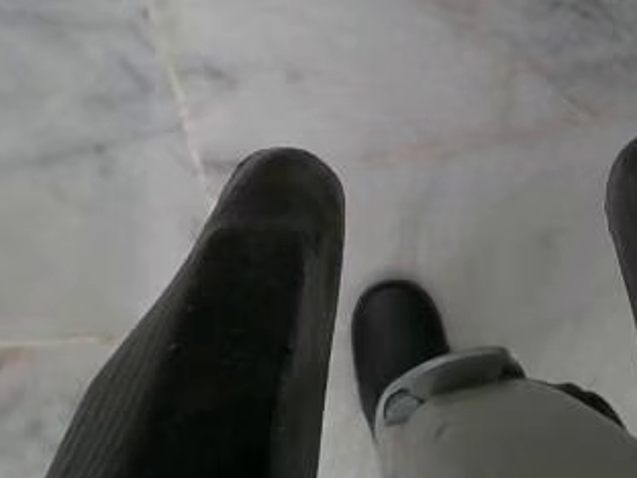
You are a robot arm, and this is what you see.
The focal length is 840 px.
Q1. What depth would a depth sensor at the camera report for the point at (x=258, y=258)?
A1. 7.7 centimetres.

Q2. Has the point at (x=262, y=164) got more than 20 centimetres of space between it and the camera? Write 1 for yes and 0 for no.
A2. 0

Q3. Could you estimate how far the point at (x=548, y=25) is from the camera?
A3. Its depth is about 60.3 centimetres.

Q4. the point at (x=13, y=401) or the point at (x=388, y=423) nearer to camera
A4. I'd say the point at (x=388, y=423).

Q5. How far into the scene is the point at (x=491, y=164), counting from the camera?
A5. 61.6 centimetres.

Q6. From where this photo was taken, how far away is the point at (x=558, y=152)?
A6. 61.1 centimetres from the camera.

